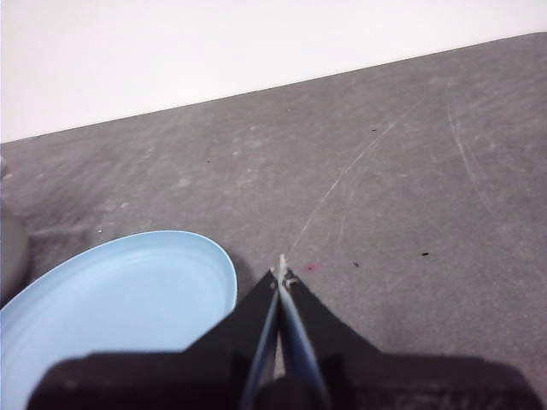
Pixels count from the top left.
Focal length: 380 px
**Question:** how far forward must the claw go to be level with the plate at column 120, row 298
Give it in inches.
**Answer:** 6.2

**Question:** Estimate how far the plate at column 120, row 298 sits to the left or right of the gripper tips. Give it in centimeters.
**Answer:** left 13.3

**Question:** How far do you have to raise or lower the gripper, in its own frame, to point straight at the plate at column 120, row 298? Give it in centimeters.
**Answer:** down 11.7

